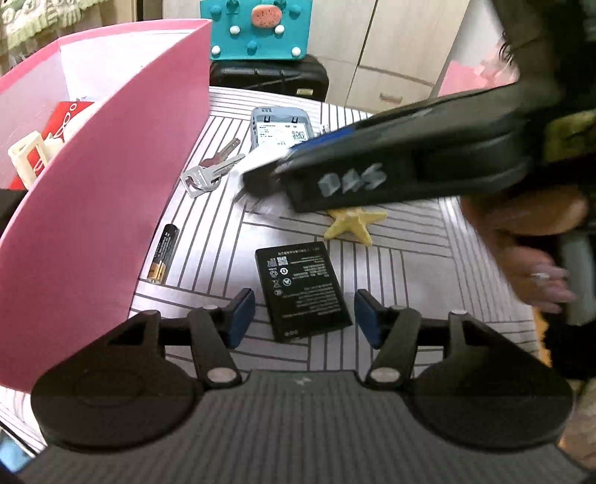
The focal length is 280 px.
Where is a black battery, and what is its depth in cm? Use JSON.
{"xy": [305, 301], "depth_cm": 16.8}
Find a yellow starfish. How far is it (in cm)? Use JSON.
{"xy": [352, 220], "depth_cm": 20.7}
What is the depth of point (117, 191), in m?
0.117
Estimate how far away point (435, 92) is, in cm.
93.5
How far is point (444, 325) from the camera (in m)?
0.085
